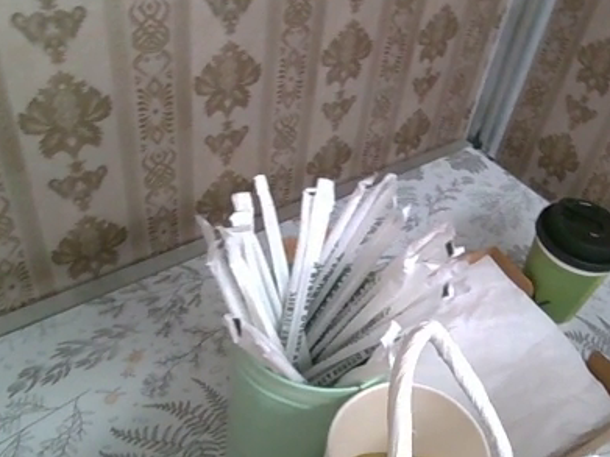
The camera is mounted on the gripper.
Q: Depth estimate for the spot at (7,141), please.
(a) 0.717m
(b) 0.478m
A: b
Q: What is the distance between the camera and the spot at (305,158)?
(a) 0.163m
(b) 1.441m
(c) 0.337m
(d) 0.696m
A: d
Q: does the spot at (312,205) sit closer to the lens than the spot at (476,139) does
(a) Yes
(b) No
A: a
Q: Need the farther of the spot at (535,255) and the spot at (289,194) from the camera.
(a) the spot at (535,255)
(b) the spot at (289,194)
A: b
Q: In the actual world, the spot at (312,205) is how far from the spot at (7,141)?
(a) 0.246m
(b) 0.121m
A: a
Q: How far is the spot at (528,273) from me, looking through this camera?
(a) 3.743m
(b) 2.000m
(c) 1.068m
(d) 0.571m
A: d
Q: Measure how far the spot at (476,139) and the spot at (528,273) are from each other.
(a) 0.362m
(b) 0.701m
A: a
